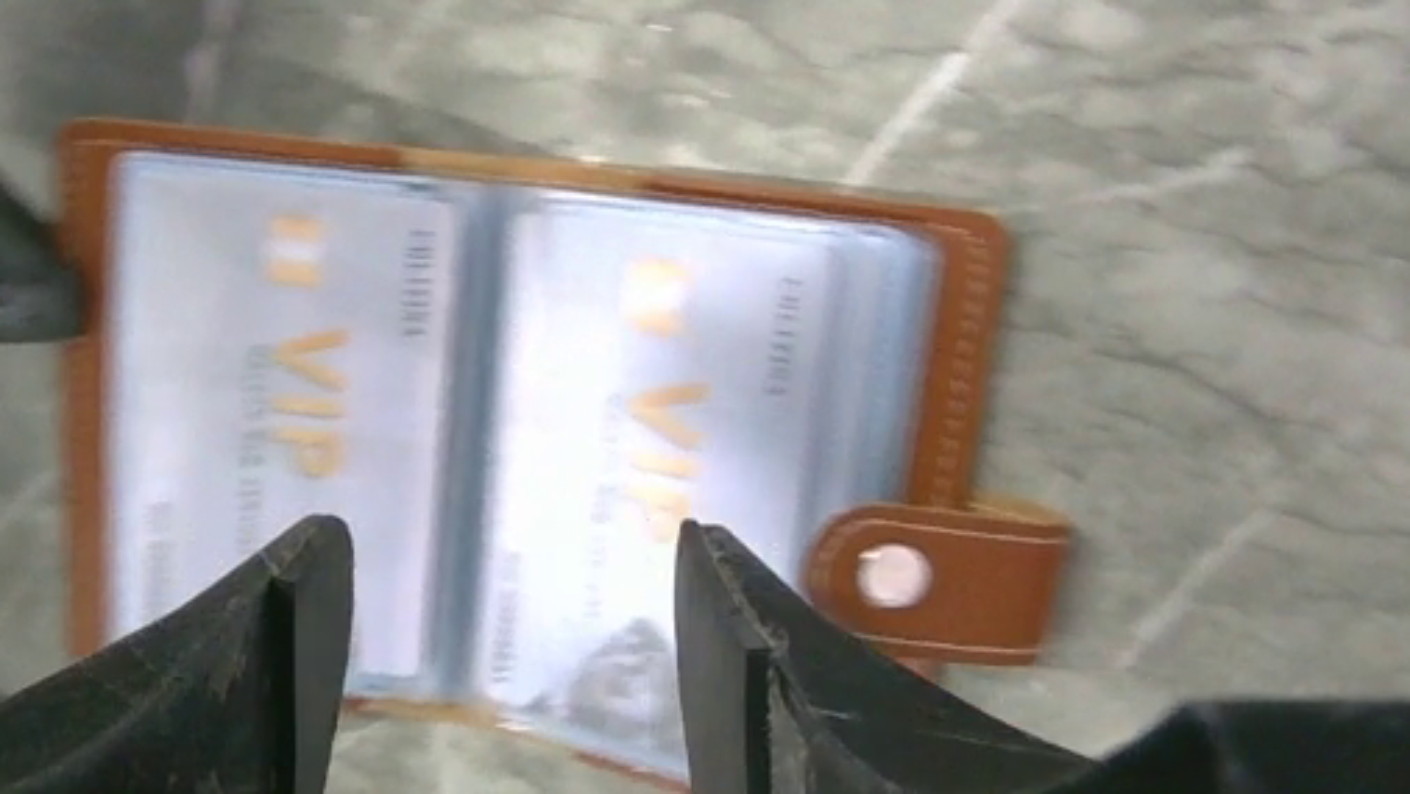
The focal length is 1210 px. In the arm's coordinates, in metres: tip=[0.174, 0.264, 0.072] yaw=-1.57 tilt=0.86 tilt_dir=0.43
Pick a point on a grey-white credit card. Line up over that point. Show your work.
Grey-white credit card: pixel (285, 277)
Where the gripper would land: (664, 486)
Offset right in the picture ≈ -0.061 m
Offset up in the picture ≈ 0.034 m
Picture right, in the arm's axes = (cos(yaw), sin(yaw)) = (cos(-1.57), sin(-1.57)) = (0.001, -1.000)
Picture up, in the arm's axes = (-sin(yaw), cos(yaw)) = (1.000, 0.001)
Move = offset right · picture right + offset up · picture up = -0.061 · (0.001, -1.000) + 0.034 · (1.000, 0.001) = (0.034, 0.061) m
New position = tip + move = (0.174, 0.264) + (0.034, 0.061) = (0.208, 0.325) m
Length of the move = √(0.034² + 0.061²) = 0.070 m
Lined up to begin with (within 0.02 m)? 0.070 ≥ 0.02, so no
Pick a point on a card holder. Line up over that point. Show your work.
Card holder: pixel (589, 352)
Where the gripper would land: (664, 486)
Offset right in the picture ≈ -0.012 m
Offset up in the picture ≈ 0.021 m
Picture right, in the arm's axes = (cos(yaw), sin(yaw)) = (cos(-1.57), sin(-1.57)) = (0.001, -1.000)
Picture up, in the arm's axes = (-sin(yaw), cos(yaw)) = (1.000, 0.001)
Move = offset right · picture right + offset up · picture up = -0.012 · (0.001, -1.000) + 0.021 · (1.000, 0.001) = (0.021, 0.012) m
New position = tip + move = (0.174, 0.264) + (0.021, 0.012) = (0.195, 0.276) m
Length of the move = √(0.021² + 0.012²) = 0.024 m
Lined up to begin with (within 0.02 m)? 0.024 ≥ 0.02, so no
